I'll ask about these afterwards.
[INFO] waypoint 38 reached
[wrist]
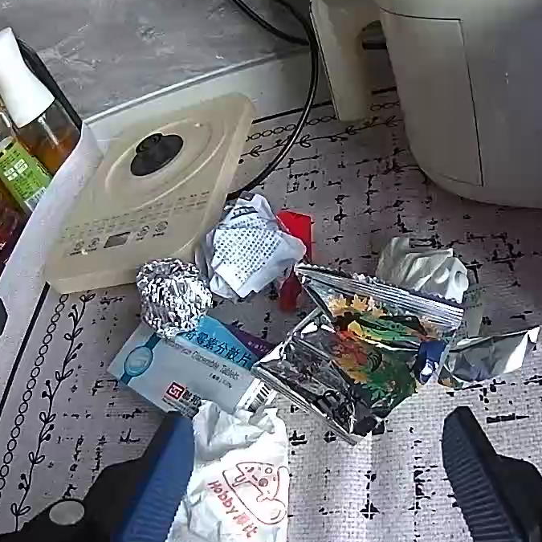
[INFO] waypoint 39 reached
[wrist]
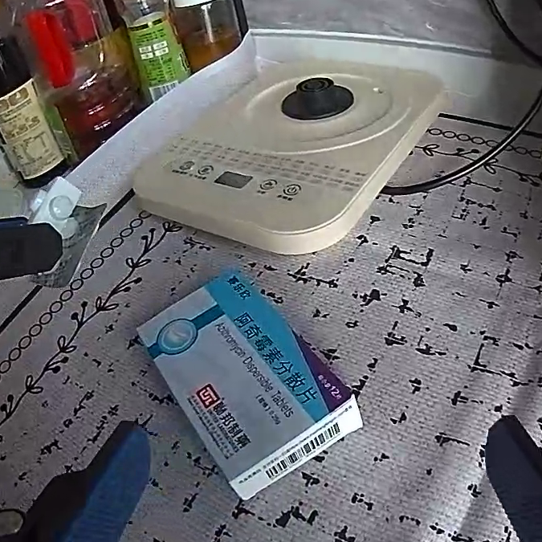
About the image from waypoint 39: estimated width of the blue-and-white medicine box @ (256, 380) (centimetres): 6.3
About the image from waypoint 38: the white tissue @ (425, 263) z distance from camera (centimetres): 26.5
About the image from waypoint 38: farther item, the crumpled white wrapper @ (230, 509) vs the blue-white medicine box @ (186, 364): blue-white medicine box
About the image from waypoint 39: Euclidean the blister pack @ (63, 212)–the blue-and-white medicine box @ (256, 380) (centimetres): 11.0
